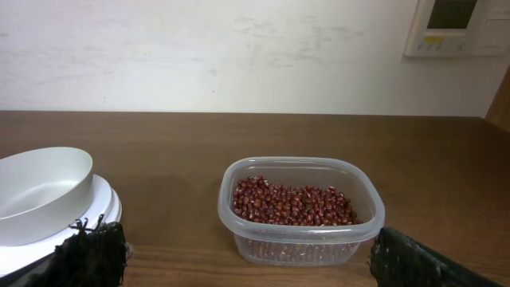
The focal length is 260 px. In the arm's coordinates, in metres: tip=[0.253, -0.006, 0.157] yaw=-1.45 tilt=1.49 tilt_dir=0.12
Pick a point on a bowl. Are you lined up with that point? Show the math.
Bowl: pixel (40, 191)
Spot straight below the gripper: below the picture
Error right in the picture ≈ -0.255 m
Error up in the picture ≈ 0.169 m
Picture right, in the arm's axes = (cos(yaw), sin(yaw)) = (cos(-1.45), sin(-1.45)) = (0.121, -0.993)
Picture up, in the arm's axes = (-sin(yaw), cos(yaw)) = (0.993, 0.121)
Move = error right × picture right + error up × picture up = -0.255 × (0.121, -0.993) + 0.169 × (0.993, 0.121) = (0.137, 0.274) m
Goal = tip + move = (0.253, -0.006) + (0.137, 0.274) = (0.390, 0.268) m
Distance to move = √(0.137² + 0.274²) = 0.306 m
Lined up (within 0.02 m)? 0.306 ≥ 0.02, so no
